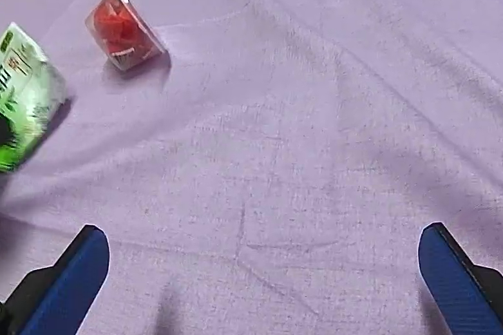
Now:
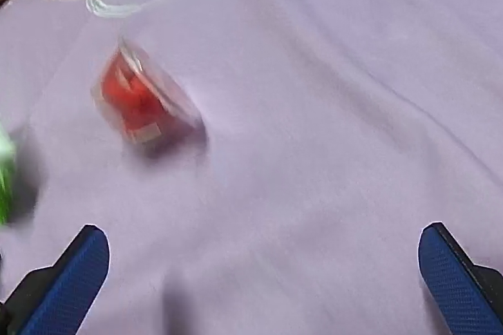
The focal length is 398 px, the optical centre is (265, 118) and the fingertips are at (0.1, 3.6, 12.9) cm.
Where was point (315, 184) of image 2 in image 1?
[250, 93]
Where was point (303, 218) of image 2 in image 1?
[237, 114]
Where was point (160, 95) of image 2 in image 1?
[140, 23]
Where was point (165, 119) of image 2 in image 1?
[141, 46]
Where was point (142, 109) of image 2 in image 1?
[124, 35]
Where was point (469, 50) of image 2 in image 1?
[391, 12]
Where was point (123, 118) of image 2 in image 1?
[107, 41]
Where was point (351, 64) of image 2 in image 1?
[291, 19]
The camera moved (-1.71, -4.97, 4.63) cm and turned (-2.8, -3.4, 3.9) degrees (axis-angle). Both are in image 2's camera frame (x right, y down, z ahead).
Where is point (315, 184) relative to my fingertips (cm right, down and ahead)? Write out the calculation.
Match in image 1: (250, 93)
Lens distortion: small
Without the rotation = (250, 93) rotated by (2.8, 3.4, -3.9) degrees = (271, 74)
Shift in y = 74 - 184 = -110 px
Pixels from centre = 74 - 118 = -44 px
Depth = (focal length · move down - pixels from centre · move ahead) / shift = (398 · (-4.97) - (-44) · 4.63) / (-110) = (-1978.06 - (-203.72)) / (-110) = -1774.34 / (-110) = 16.1 cm
Right of the camera = (x - centre x) · depth / focal length = (315 - 265) · 16.1 / 398 = 2.0 cm
Down from the camera = (y - centre y) · depth / focal length = (184 - 118) · 16.1 / 398 = 2.7 cm
From the fingertips = (right, down, depth) - fingertips = (2.0, 2.7, 16.1) - (0.1, 3.6, 12.9) = (1.9, -0.9, 3.2) cm
Between the fingers? no
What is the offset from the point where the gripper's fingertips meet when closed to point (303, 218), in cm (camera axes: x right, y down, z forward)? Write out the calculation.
Match in image 1: (237, 114)
Lens distortion: small
Without the rotation = (237, 114) rotated by (2.8, 3.4, -3.9) degrees = (260, 96)
Shift in y = 96 - 218 = -122 px
Pixels from centre = 96 - 118 = -22 px
Depth = (focal length · move down - pixels from centre · move ahead) / shift = (398 · (-4.97) - (-22) · 4.63) / (-122) = (-1978.06 - (-101.86)) / (-122) = -1876.2 / (-122) = 15.4 cm
Right of the camera = (x - centre x) · depth / focal length = (303 - 265) · 15.4 / 398 = 1.5 cm
Down from the camera = (y - centre y) · depth / focal length = (218 - 118) · 15.4 / 398 = 3.9 cm
From the fingertips = (right, down, depth) - fingertips = (1.5, 3.9, 15.4) - (0.1, 3.6, 12.9) = (1.4, 0.3, 2.5) cm
Between the fingers? no
